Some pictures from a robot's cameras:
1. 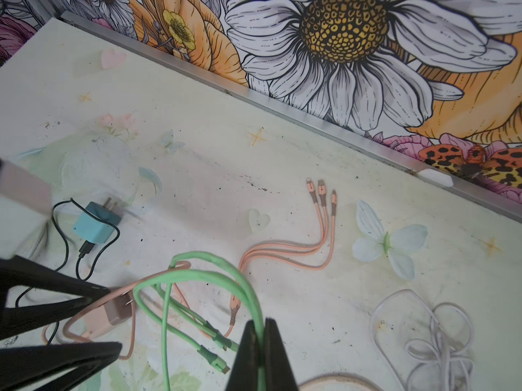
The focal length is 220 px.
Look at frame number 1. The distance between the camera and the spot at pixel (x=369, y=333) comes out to 10.8 in.
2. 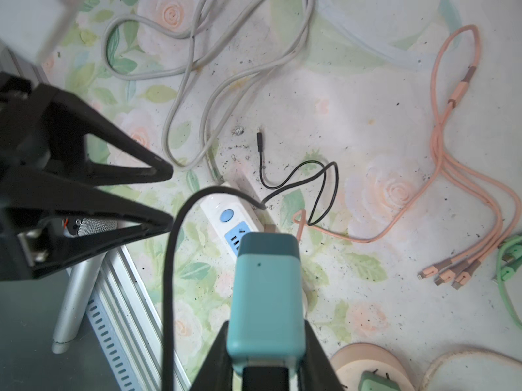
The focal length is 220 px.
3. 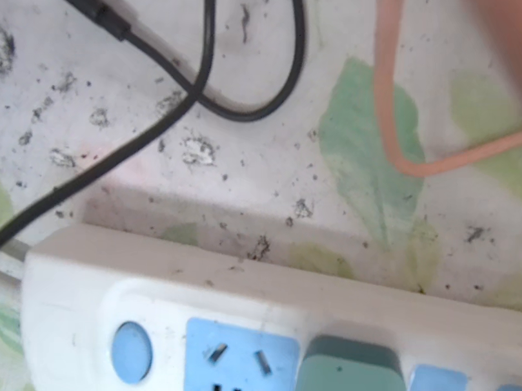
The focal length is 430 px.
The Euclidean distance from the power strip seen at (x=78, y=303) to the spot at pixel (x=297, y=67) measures 3.6 in.
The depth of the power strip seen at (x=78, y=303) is 5.2 in.
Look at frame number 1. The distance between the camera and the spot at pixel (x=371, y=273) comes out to 11.8 in.
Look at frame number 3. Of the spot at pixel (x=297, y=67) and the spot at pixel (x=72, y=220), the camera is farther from the spot at pixel (x=72, y=220).
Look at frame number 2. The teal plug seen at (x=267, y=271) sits 3.3 in from the camera.
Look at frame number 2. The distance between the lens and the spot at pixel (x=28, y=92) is 5.7 in.
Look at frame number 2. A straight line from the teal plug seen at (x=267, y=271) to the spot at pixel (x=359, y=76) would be 10.7 in long.
